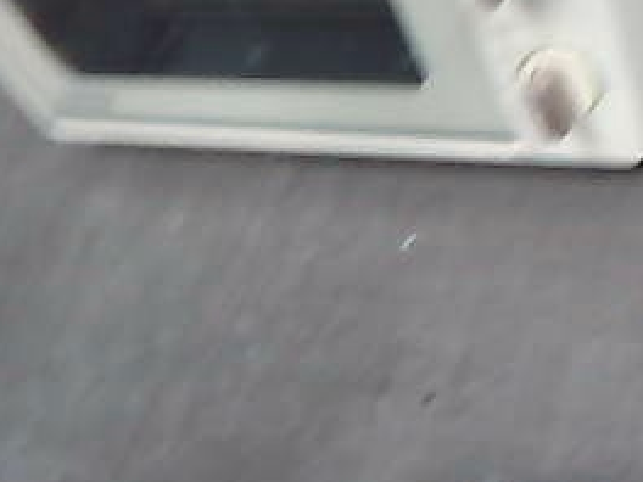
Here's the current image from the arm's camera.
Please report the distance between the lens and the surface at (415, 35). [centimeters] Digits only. 49
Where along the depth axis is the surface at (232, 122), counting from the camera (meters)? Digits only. 0.60
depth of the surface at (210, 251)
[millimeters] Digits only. 606
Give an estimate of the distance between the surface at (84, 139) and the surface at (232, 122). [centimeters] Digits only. 11
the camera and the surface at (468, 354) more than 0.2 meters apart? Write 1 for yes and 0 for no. 1
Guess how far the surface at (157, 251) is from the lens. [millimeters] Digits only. 622
